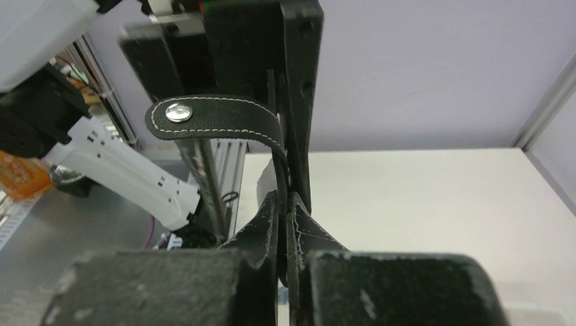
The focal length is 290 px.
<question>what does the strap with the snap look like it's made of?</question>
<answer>It looks like black leather or faux leather, with pale stitching along the edge.</answer>
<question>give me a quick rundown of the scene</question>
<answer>A black stitched item with a snap strap is at the gripper in the middle of the view, above a pale tabletop. White and black robot arm parts are on the left, with something orange near the left edge. Plain light-coloured walls or panels are behind.</answer>
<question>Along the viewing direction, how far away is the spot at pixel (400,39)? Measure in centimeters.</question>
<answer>58.0 centimetres.</answer>
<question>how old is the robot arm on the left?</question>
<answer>Can't tell its age from a photo.</answer>
